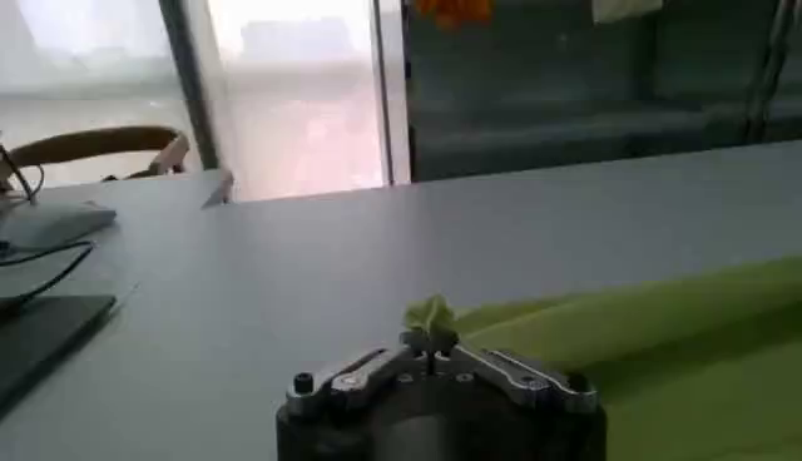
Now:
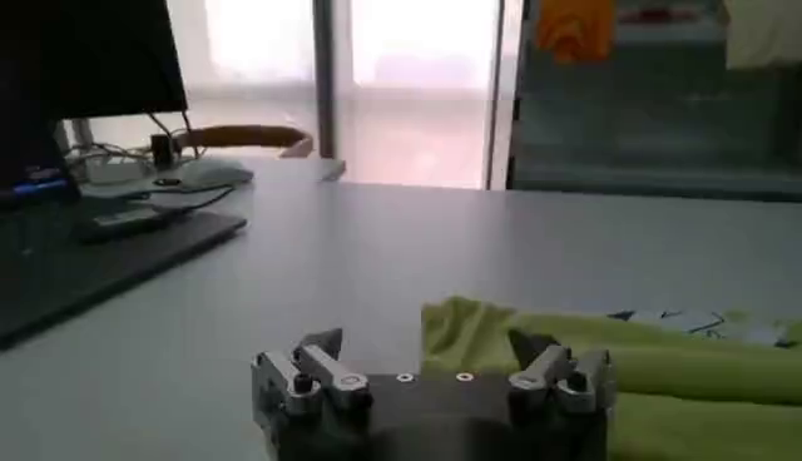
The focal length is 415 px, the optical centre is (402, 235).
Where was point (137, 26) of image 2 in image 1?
out of view
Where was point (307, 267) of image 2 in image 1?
[212, 358]
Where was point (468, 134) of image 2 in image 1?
[359, 104]
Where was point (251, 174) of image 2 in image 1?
[112, 214]
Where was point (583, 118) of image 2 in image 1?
[470, 78]
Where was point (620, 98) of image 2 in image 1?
[503, 54]
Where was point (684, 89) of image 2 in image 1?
[558, 40]
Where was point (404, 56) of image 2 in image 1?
[274, 26]
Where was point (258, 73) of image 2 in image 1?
[98, 58]
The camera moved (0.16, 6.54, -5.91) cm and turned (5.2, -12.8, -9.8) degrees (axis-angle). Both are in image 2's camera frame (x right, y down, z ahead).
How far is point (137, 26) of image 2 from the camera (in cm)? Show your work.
Same point in image 1: out of view, so can't triangulate
Depth: about 76.1 cm
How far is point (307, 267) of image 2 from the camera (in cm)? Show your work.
Same point in image 1: (212, 358)
Lens distortion: small
With the camera's turn undone = (212, 358) rotated by (-5.2, 12.8, 9.8) degrees = (292, 364)
Shift in y = 364 - 267 = 97 px
Pixels from centre = 364 - 235 = 129 px
Depth = (focal length * move down - pixels from centre * move ahead) / shift = (415 * 6.54 - 129 * (-5.91)) / 97 = (2714.1 - (-762.39)) / 97 = 3476.49 / 97 = 35.8 cm
